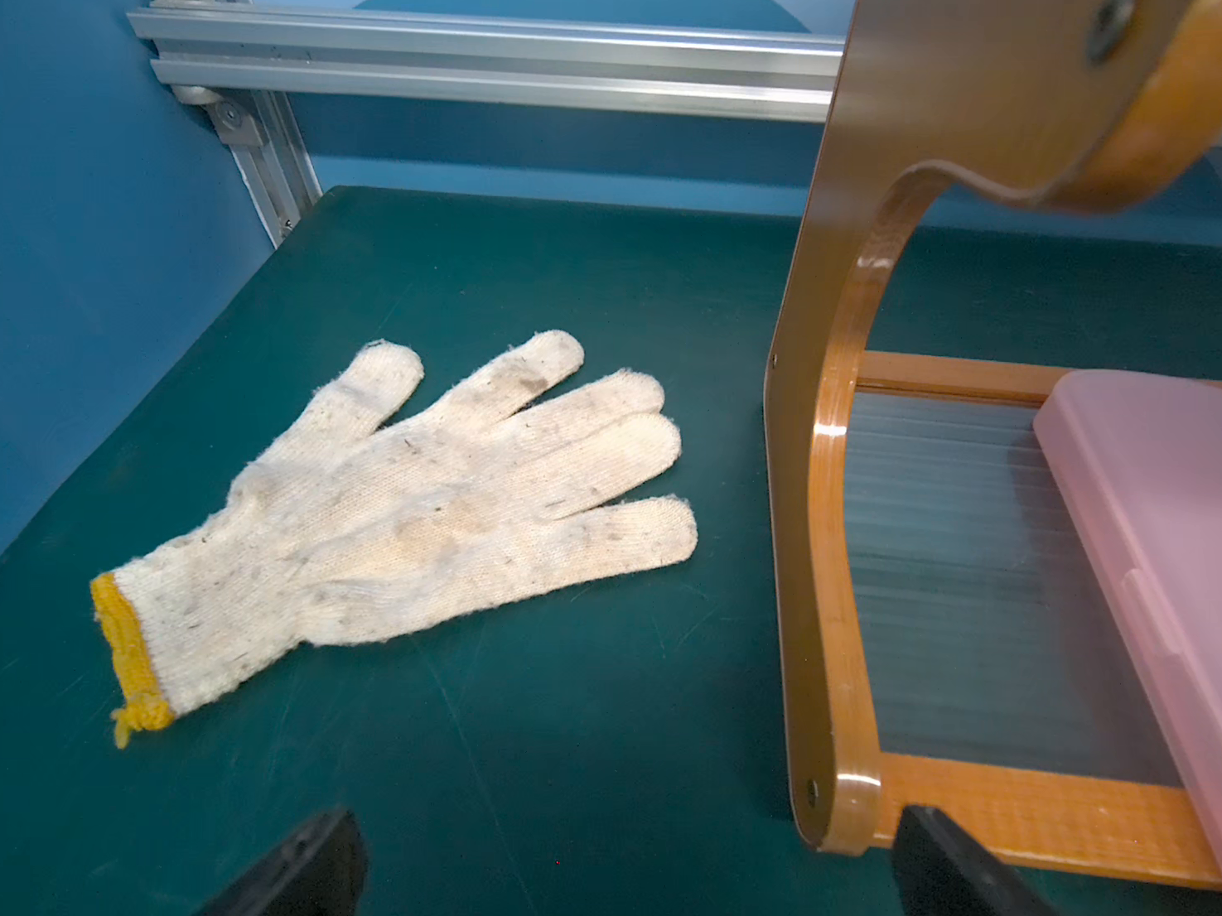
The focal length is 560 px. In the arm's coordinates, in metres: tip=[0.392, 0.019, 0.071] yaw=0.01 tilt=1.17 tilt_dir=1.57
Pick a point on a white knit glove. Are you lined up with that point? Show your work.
White knit glove: at (371, 535)
Going straight down, the gripper lands at: (625, 882)
Offset right in the picture ≈ -0.086 m
Offset up in the picture ≈ 0.093 m
Picture right, in the arm's axes = (cos(yaw), sin(yaw)) = (cos(0.01), sin(0.01)) = (1.000, 0.010)
Picture up, in the arm's axes = (-sin(yaw), cos(yaw)) = (-0.010, 1.000)
Move = offset right × picture right + offset up × picture up = -0.086 × (1.000, 0.010) + 0.093 × (-0.010, 1.000) = (-0.087, 0.092) m
Goal = tip + move = (0.392, 0.019) + (-0.087, 0.092) = (0.305, 0.111) m
Distance to move = √((-0.087)² + 0.092²) = 0.127 m
Lined up (within 0.02 m)? 0.127 ≥ 0.02, so no
